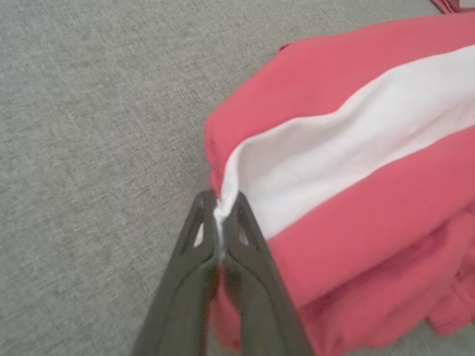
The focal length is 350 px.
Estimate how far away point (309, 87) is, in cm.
12.0
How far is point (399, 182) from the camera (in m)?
0.099
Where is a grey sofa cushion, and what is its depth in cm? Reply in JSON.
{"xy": [12, 40], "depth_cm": 12.6}
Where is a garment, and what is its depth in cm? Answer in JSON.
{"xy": [400, 138], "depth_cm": 10.8}
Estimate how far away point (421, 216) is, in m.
0.094
